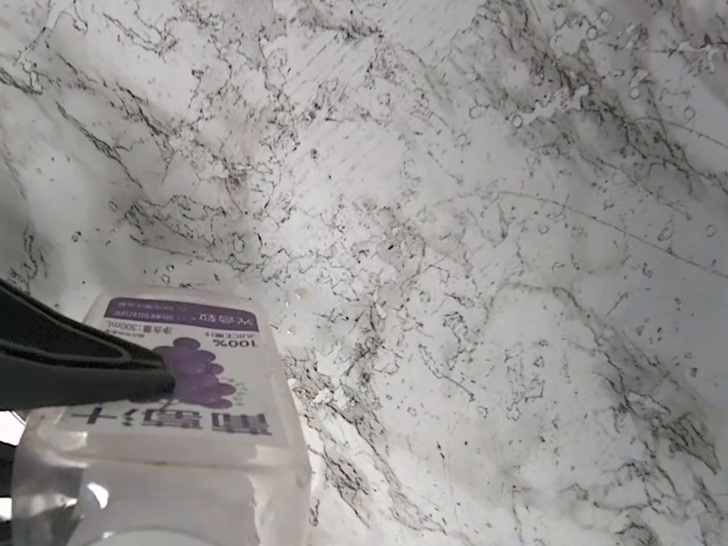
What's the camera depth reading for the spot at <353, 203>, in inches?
~11.4 inches
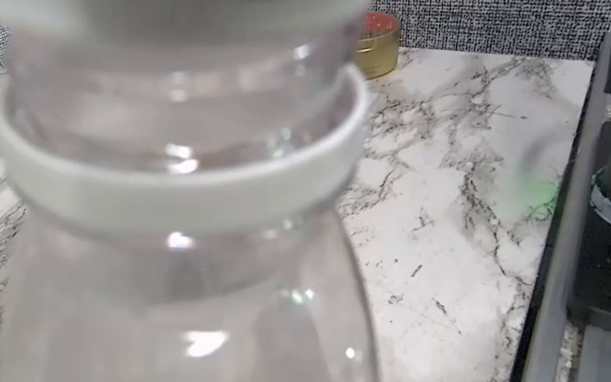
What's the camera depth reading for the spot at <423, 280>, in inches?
~12.3 inches
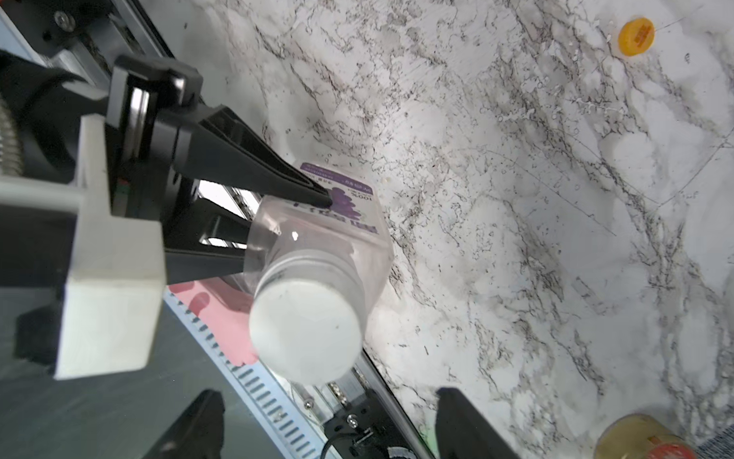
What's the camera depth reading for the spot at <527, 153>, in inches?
~13.7 inches
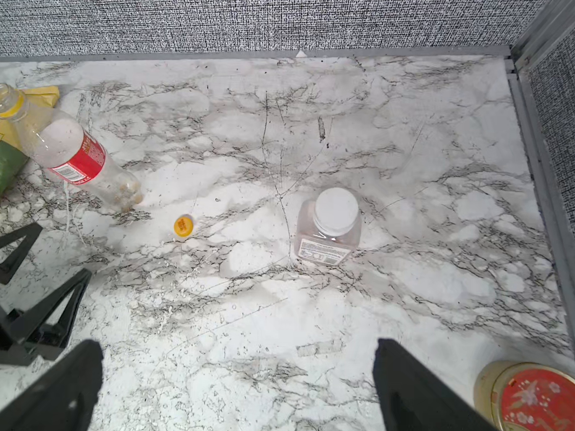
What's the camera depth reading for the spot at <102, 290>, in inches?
~15.5 inches
